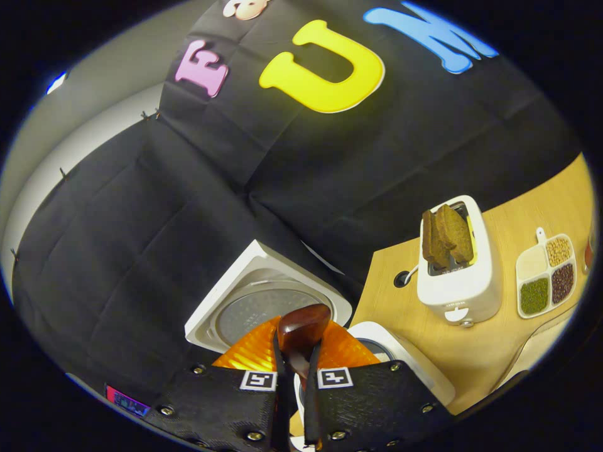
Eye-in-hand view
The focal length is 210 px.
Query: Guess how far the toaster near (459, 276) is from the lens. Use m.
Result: Roughly 0.216 metres.
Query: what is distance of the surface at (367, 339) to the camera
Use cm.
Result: Roughly 26.5 centimetres.
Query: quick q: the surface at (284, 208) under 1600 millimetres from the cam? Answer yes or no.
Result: Yes.
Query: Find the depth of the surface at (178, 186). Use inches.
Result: Roughly 30.0 inches.
